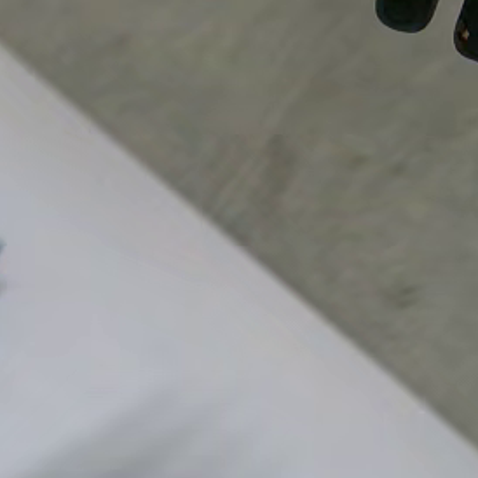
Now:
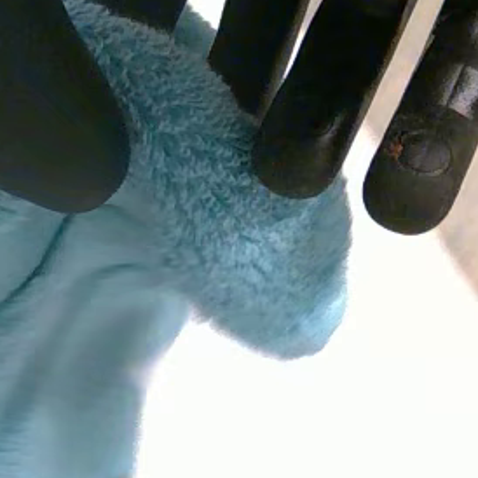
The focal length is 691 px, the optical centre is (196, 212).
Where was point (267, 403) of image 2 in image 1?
out of view
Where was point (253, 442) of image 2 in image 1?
out of view
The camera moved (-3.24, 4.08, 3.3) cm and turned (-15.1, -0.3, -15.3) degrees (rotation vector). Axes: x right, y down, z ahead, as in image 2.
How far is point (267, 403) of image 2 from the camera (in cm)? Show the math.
Match in image 1: out of view, so can't triangulate
Depth by eye ≈ 38.5 cm
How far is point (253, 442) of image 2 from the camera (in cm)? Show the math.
Match in image 1: out of view, so can't triangulate
Depth by eye ≈ 36.6 cm
